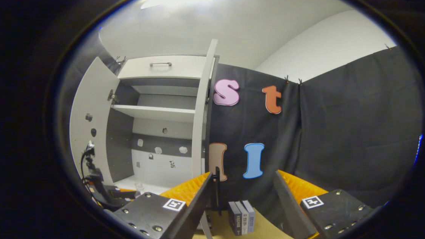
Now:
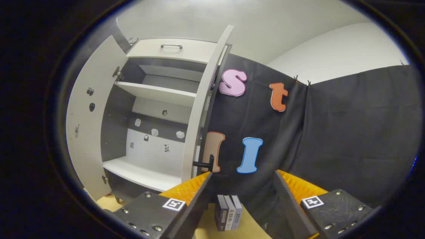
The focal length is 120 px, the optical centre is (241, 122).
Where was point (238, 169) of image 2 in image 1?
[245, 175]
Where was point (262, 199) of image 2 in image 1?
[273, 200]
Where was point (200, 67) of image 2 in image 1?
[193, 83]
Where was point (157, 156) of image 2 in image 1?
[164, 172]
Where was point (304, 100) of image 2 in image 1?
[298, 99]
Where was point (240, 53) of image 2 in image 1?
[229, 62]
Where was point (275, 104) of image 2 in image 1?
[270, 107]
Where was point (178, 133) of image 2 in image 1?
[181, 149]
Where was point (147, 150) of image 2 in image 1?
[154, 168]
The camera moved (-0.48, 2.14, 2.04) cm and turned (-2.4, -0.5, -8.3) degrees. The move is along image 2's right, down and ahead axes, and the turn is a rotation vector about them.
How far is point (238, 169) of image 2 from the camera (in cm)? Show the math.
Match in image 1: (245, 175)
Lens distortion: too large to triangulate
Depth by eye ≈ 79.3 cm
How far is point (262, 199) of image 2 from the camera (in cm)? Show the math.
Match in image 1: (273, 200)
Lens distortion: too large to triangulate
Depth by eye ≈ 83.4 cm
